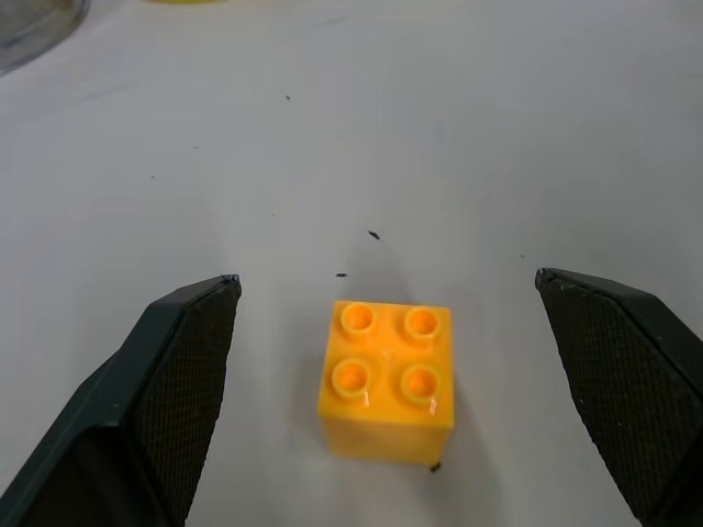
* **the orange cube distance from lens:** 4.4 inches.
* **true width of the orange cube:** 1.3 inches.
